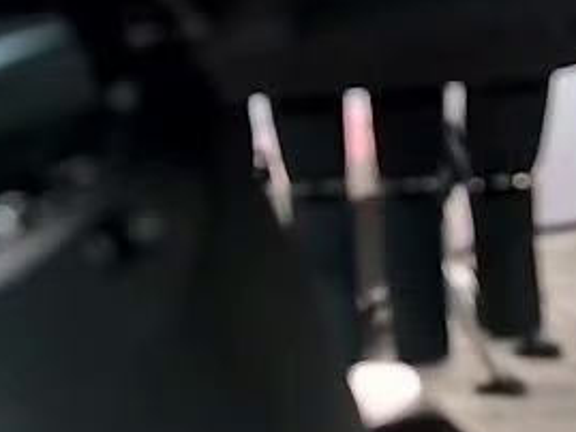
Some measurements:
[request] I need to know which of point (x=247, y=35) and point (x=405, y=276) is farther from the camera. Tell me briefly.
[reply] Looks like point (x=405, y=276).
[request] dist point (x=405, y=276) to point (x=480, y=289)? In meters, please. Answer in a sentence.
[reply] It comes to 0.017 metres.
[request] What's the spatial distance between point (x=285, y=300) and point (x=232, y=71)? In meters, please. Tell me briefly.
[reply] Roughly 0.026 metres in a straight line.
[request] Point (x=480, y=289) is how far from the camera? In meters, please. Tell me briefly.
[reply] Roughly 0.132 metres from the viewpoint.
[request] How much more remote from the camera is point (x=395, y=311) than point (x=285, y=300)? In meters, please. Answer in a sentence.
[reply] The gap is 0.055 metres.
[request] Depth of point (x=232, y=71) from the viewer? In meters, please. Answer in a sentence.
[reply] Point (x=232, y=71) sits about 0.071 metres away.
